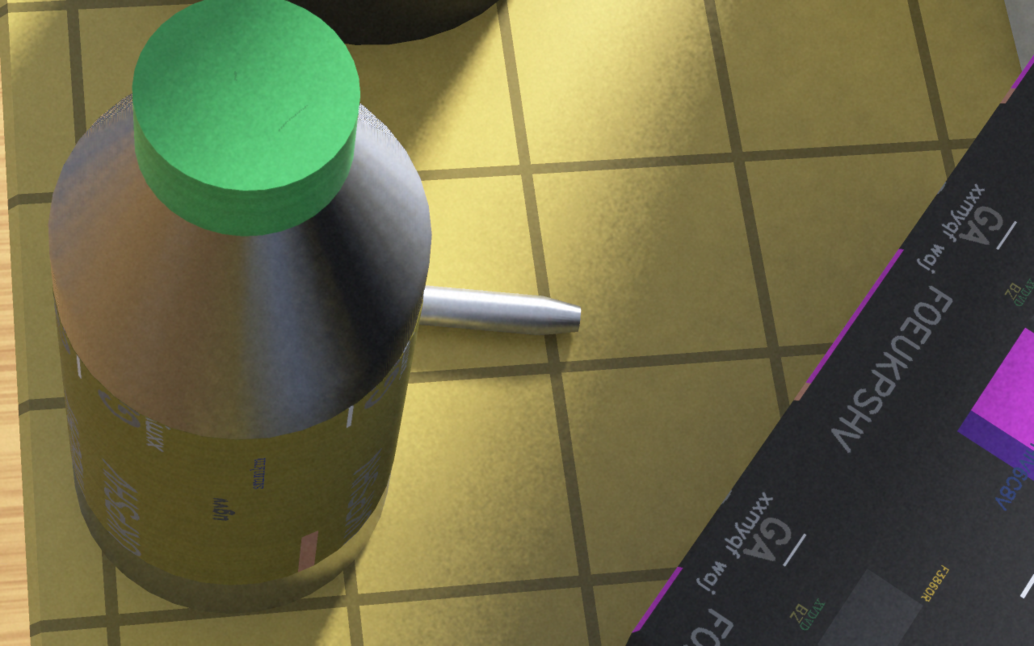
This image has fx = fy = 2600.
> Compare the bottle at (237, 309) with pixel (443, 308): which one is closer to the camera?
The bottle at (237, 309).
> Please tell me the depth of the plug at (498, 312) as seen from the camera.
472 mm.
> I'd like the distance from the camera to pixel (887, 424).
407 mm.
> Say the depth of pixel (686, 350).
480 mm.
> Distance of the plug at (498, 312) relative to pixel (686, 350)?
36 mm.
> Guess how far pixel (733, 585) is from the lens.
393 mm.
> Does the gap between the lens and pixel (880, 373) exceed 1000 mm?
No.
